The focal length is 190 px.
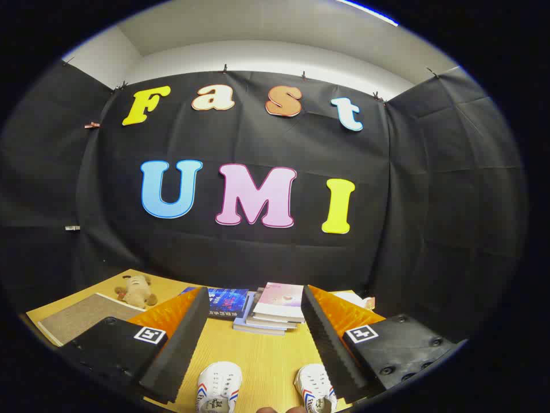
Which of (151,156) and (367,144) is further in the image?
(367,144)

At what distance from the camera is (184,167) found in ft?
2.754

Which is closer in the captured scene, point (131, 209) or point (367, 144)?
point (131, 209)

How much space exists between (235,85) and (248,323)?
129.9 centimetres

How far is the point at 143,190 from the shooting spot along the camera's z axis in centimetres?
82.0

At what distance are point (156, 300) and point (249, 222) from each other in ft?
1.877

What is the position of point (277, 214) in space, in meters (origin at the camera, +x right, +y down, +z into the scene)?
(0.010, 0.044, 0.877)

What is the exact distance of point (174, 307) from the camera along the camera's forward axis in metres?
0.091

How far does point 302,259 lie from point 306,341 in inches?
19.94

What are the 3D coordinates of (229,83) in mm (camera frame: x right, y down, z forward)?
(-248, -844, 863)

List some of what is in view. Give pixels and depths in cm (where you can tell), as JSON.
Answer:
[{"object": "small plush toy", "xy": [136, 291], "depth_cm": 47.4}, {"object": "dark blue book", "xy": [227, 301], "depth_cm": 54.3}, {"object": "grey-brown mat", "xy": [82, 316]}]

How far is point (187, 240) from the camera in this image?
839 millimetres

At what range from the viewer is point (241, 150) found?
2.831ft

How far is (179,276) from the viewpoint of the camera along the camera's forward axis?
835 mm

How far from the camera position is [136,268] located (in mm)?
834

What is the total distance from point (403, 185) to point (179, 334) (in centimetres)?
116.7

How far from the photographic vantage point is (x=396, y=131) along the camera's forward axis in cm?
92.2
